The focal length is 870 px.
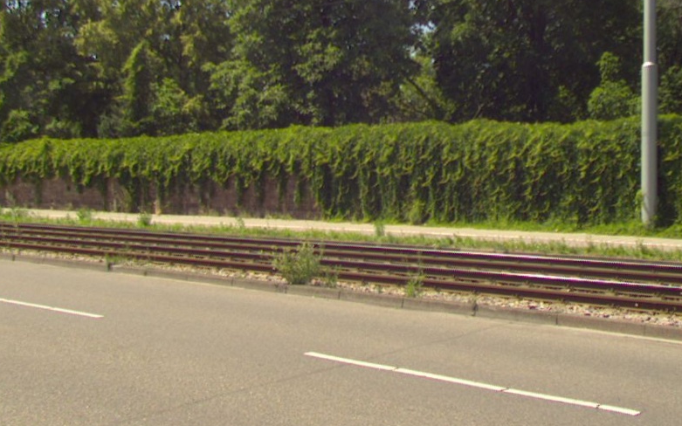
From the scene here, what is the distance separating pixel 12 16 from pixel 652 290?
1605 inches

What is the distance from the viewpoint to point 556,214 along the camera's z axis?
887 inches

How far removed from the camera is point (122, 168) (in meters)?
34.0

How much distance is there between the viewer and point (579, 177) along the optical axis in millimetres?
22105

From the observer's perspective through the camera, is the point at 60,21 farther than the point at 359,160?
Yes

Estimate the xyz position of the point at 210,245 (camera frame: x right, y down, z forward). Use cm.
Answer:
(-298, 72, 1976)

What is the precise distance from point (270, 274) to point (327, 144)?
13693 mm

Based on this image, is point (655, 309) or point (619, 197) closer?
point (655, 309)

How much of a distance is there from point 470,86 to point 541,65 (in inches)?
113

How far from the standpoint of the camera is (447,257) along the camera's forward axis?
57.3 feet

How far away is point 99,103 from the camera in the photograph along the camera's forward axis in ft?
146

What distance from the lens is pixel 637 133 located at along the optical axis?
69.4 ft

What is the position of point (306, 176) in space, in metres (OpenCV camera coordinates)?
(-1.10, -1.15, 27.96)

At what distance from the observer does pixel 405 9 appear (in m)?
31.8

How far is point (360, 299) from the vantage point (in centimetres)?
1093

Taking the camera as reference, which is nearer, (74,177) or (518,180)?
(518,180)

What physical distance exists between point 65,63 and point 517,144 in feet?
96.9

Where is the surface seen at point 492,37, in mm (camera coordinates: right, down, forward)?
(5448, -6187, 31257)

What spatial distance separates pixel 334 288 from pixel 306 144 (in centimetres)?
1670

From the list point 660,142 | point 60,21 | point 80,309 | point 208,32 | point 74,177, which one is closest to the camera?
point 80,309

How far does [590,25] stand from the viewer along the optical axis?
34.8m

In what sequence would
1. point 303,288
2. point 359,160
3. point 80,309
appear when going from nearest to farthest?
1. point 80,309
2. point 303,288
3. point 359,160

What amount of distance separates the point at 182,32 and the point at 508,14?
20.1 m
